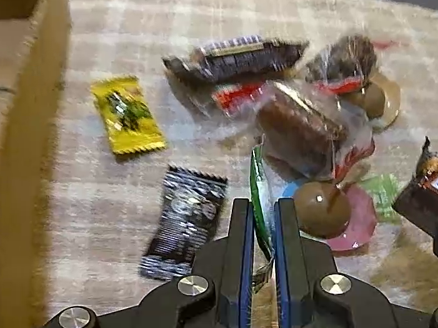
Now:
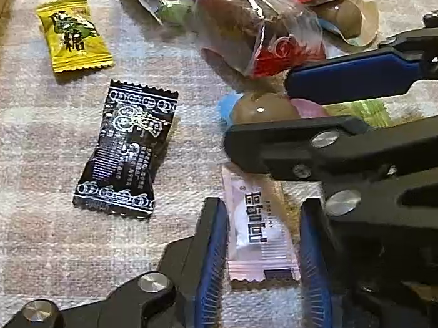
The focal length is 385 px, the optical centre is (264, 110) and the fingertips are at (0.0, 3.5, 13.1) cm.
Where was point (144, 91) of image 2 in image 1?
[198, 176]
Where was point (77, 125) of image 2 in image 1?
[138, 204]
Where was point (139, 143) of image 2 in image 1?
[196, 224]
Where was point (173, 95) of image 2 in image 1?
[223, 180]
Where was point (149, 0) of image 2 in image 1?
[199, 92]
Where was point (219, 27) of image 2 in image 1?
[279, 134]
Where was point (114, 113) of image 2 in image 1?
[173, 196]
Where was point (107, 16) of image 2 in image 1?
[157, 96]
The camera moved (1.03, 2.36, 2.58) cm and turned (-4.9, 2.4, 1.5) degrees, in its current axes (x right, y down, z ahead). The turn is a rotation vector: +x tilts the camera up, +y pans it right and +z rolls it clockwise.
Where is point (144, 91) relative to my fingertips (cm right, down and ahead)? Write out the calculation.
In image 1: (198, 176)
Lens distortion: small
With the camera's turn undone = (198, 176) rotated by (4.9, -2.4, -1.5) degrees = (183, 145)
Parallax in y = 145 - 91 = 54 px
Pixels from centre = 145 - 110 = 35 px
Depth = (focal length * move down - pixels from centre * move ahead) / parallax = (385 * 2.36 - 35 * 2.58) / 54 = (908.6 - 90.3) / 54 = 818.3 / 54 = 15.2 cm
Right of the camera ~ -4.9 cm
Down from the camera ~ -0.8 cm
From the fingertips = (right, down, depth) - fingertips = (-4.9, -0.8, 15.2) - (0.0, 3.5, 13.1) = (-4.9, -4.3, 2.1) cm
Is that point where the fingertips would close? no
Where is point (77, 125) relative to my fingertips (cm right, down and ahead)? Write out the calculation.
In image 1: (138, 204)
Lens distortion: too large to triangulate
Depth by eye ~ 13.9 cm
Right of the camera ~ -7.4 cm
Down from the camera ~ 0.6 cm
From the fingertips = (right, down, depth) - fingertips = (-7.4, 0.6, 13.9) - (0.0, 3.5, 13.1) = (-7.4, -2.9, 0.8) cm
Is that point where the fingertips would close? no
